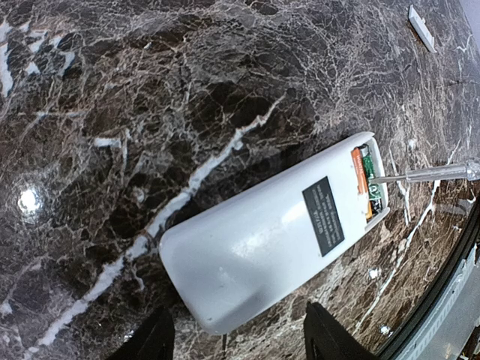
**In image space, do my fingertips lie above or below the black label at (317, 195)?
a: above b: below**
b

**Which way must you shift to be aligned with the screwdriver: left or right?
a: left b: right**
b

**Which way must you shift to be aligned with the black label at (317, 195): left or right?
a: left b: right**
b

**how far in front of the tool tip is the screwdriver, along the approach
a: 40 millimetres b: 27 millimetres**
b

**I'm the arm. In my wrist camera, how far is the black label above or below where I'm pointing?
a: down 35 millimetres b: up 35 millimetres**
b

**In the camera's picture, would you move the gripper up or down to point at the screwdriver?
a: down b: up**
b

